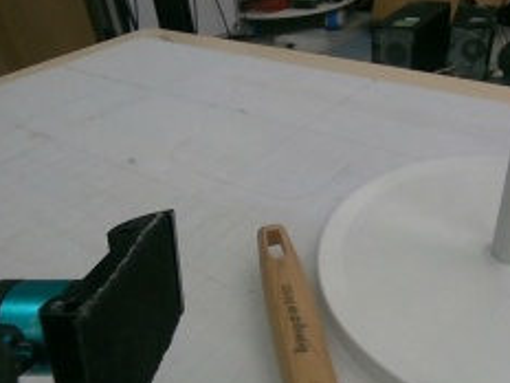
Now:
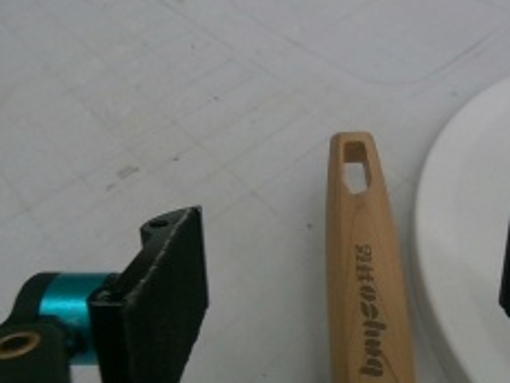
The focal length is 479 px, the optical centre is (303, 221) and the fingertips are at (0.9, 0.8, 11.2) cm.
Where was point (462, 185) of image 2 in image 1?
[346, 249]
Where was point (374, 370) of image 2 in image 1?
[303, 349]
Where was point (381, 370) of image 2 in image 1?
[307, 349]
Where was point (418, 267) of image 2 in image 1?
[326, 302]
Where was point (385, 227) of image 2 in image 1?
[298, 274]
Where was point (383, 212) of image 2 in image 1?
[296, 266]
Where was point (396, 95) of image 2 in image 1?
[297, 205]
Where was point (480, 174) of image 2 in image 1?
[356, 242]
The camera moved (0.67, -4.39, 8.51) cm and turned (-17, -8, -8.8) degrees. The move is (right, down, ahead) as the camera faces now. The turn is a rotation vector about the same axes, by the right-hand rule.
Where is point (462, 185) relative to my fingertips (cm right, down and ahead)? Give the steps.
Same point in image 1: (346, 249)
Lens distortion: small
Without the rotation = (346, 249) rotated by (17, 8, 8.8) degrees = (423, 116)
Shift in y = 116 − 185 = -69 px
Pixels from centre = 116 − 221 = -105 px
Depth = (focal length × move down − pixels from centre × move ahead) ÷ shift = (479 × (-4.39) − (-105) × 8.51) ÷ (-69) = (-2102.81 − (-893.55)) ÷ (-69) = -1209.26 ÷ (-69) = 17.5 cm
Right of the camera = (x − centre x) × depth ÷ focal length = (462 − 303) × 17.5 ÷ 479 = 5.8 cm
Down from the camera = (y − centre y) × depth ÷ focal length = (185 − 221) × 17.5 ÷ 479 = -1.3 cm
Offset = (right, down, depth) − fingertips = (5.8, -1.3, 17.5) − (0.9, 0.8, 11.2) = (4.9, -2.1, 6.3) cm
If I closed now, would that point be between the fingertips? no
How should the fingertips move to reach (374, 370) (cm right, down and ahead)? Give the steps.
Same point in image 1: (303, 349)
Lens distortion: small
Without the rotation = (303, 349) rotated by (17, 8, 8.8) degrees = (361, 208)
Shift in y = 208 − 370 = -162 px
Pixels from centre = 208 − 221 = -13 px
Depth = (focal length × move down − pixels from centre × move ahead) ÷ shift = (479 × (-4.39) − (-13) × 8.51) ÷ (-162) = (-2102.81 − (-110.63)) ÷ (-162) = -1992.18 ÷ (-162) = 12.3 cm
Right of the camera = (x − centre x) × depth ÷ focal length = (374 − 303) × 12.3 ÷ 479 = 1.8 cm
Down from the camera = (y − centre y) × depth ÷ focal length = (370 − 221) × 12.3 ÷ 479 = 3.8 cm
Offset = (right, down, depth) − fingertips = (1.8, 3.8, 12.3) − (0.9, 0.8, 11.2) = (0.9, 3.0, 1.1) cm
If I closed now, would that point be between the fingertips? no
